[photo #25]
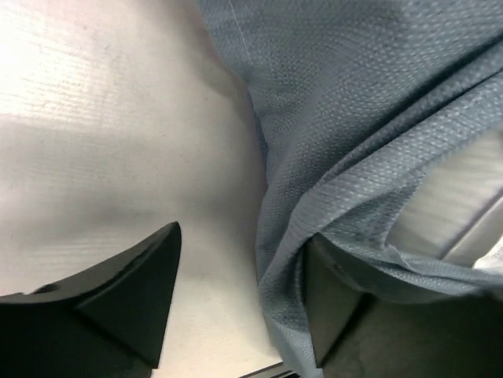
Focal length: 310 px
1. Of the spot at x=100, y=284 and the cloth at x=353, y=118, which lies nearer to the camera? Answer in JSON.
{"value": "spot at x=100, y=284"}
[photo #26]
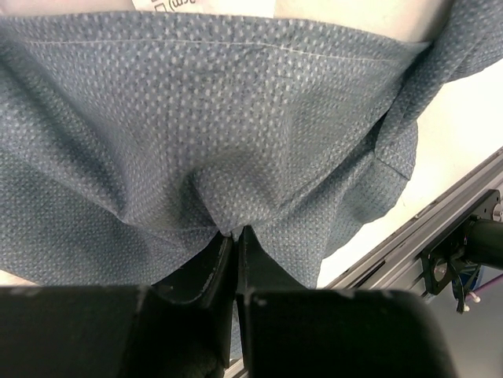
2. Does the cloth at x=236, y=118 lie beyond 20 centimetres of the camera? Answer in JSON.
{"value": false}
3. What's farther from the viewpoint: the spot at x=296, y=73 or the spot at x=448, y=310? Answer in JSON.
{"value": "spot at x=448, y=310"}
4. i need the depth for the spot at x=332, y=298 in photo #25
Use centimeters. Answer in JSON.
{"value_cm": 8}
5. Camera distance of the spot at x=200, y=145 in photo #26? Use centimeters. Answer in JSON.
{"value_cm": 12}
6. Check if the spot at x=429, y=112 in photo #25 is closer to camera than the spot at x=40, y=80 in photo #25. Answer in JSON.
{"value": true}
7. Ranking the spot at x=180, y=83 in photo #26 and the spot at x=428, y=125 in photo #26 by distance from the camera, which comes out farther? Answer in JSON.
{"value": "spot at x=428, y=125 in photo #26"}
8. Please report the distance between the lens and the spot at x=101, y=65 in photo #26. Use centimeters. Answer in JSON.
{"value_cm": 11}
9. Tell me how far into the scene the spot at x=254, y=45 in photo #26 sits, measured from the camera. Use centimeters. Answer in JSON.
{"value_cm": 11}
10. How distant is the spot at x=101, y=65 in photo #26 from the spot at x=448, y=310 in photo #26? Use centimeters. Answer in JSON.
{"value_cm": 50}
